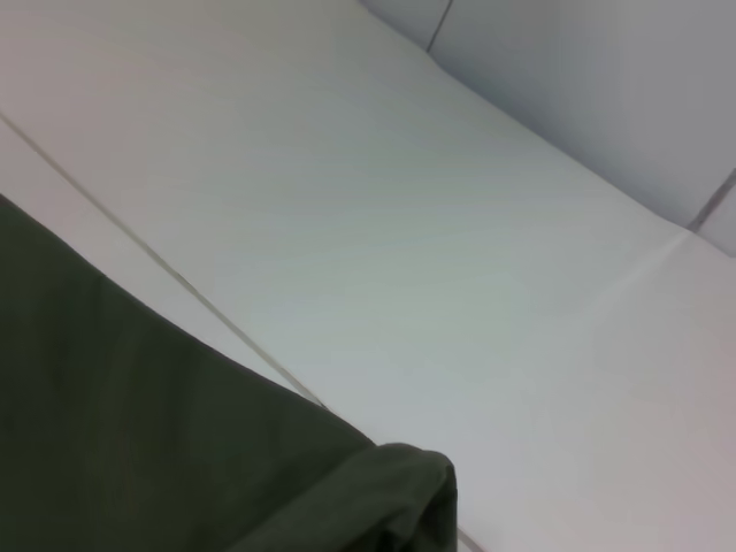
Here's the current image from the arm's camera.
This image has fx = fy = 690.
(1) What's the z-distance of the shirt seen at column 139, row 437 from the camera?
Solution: about 29.2 cm
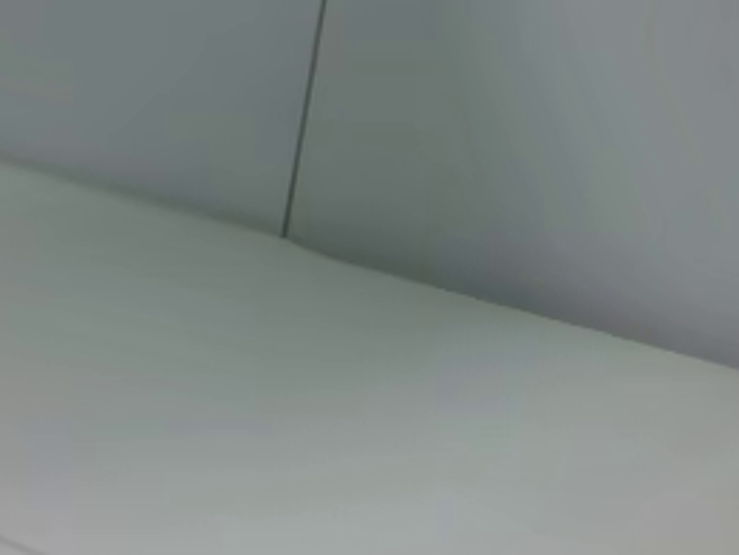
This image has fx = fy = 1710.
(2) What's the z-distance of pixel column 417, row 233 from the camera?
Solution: about 115.4 cm
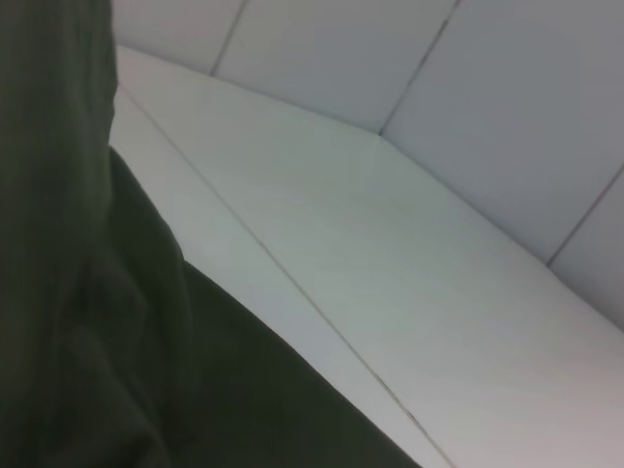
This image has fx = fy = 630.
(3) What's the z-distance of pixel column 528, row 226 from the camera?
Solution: about 95.2 cm
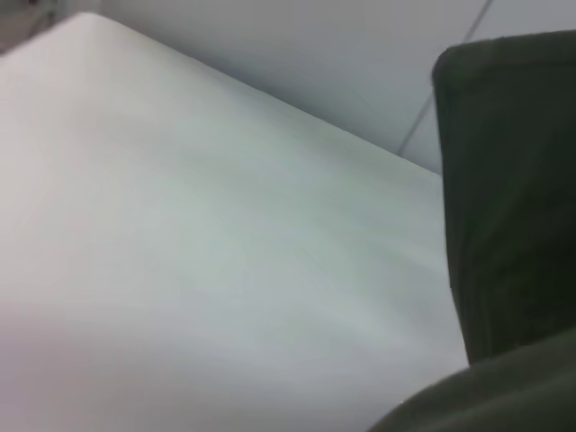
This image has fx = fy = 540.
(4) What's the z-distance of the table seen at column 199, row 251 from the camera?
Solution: about 32.4 cm
